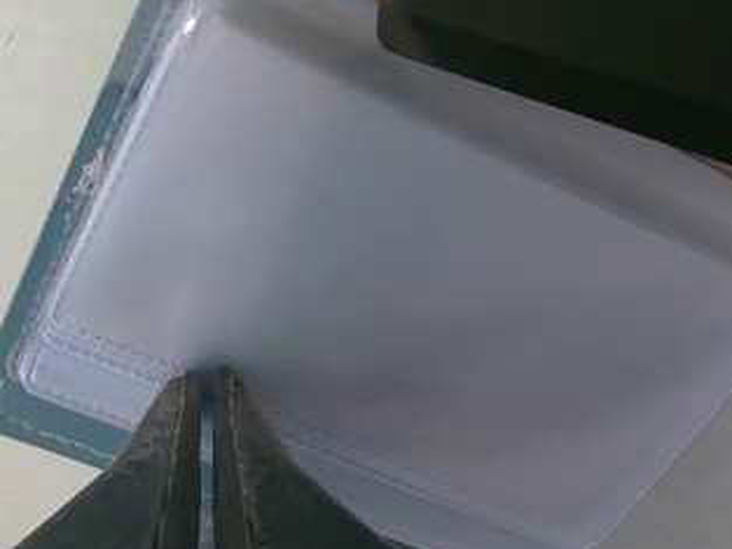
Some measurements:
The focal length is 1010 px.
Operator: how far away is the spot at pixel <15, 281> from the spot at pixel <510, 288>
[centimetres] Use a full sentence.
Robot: The vector from the spot at pixel <510, 288> to the spot at pixel <15, 281> has a length of 7.1 centimetres.
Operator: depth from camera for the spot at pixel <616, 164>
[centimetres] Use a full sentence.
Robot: From the viewpoint of this photo, the spot at pixel <616, 164> is 14.0 centimetres away.
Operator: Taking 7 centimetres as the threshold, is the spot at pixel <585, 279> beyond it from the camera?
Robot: yes
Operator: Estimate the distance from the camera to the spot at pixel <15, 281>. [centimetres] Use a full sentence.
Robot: Along the camera's viewing axis, the spot at pixel <15, 281> is 14.3 centimetres out.
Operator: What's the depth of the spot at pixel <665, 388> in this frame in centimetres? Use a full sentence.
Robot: The depth at the spot at pixel <665, 388> is 15.5 centimetres.
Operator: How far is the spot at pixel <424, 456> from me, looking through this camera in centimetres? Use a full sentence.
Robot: The depth of the spot at pixel <424, 456> is 15.6 centimetres.
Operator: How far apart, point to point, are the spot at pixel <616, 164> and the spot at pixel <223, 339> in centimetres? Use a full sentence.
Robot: The distance of the spot at pixel <616, 164> from the spot at pixel <223, 339> is about 5.8 centimetres.
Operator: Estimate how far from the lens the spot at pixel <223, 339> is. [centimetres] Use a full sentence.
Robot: Looking through the camera, the spot at pixel <223, 339> is about 14.1 centimetres away.
